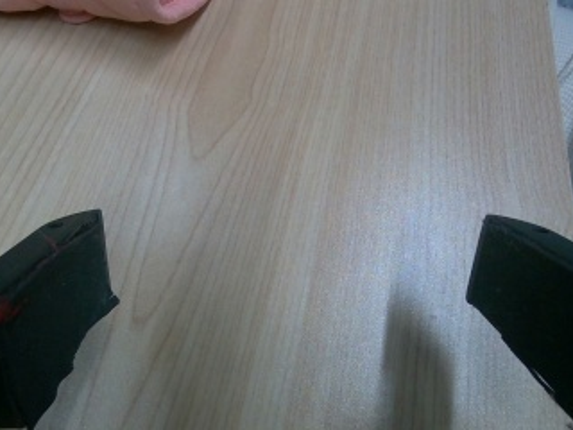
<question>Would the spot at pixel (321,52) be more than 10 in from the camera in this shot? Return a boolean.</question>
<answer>False</answer>
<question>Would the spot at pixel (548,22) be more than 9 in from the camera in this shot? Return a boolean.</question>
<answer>False</answer>
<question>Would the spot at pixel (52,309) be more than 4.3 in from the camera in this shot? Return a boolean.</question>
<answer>False</answer>
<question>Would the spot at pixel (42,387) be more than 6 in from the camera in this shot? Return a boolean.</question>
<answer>False</answer>
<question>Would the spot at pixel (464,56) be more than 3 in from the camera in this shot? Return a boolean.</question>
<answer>True</answer>
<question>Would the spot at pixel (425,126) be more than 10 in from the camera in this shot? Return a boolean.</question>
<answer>False</answer>
